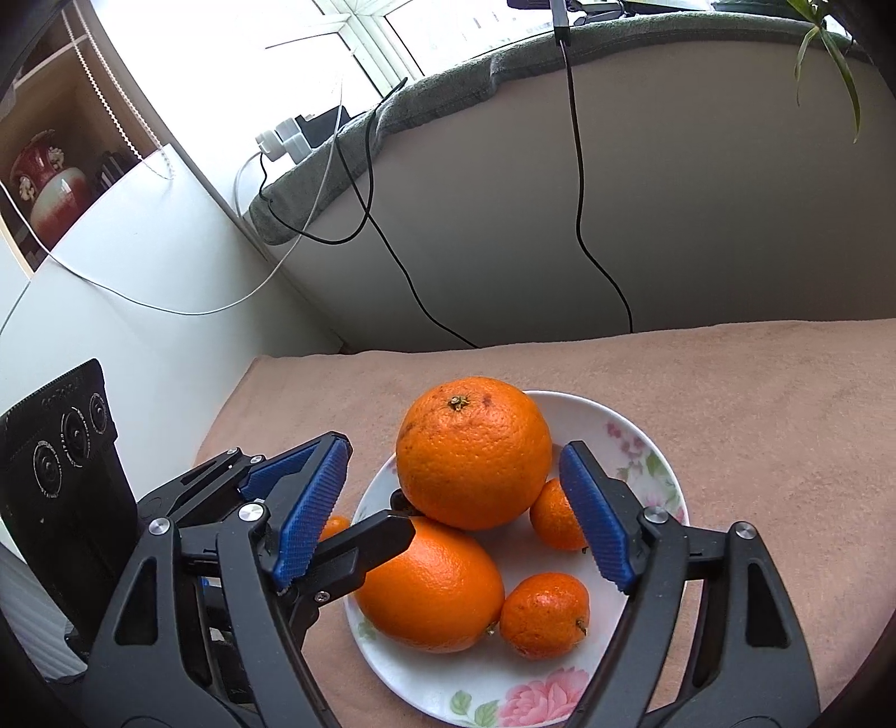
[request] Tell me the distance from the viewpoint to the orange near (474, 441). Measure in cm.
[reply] 13.4 cm
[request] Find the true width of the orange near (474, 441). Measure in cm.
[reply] 6.8 cm
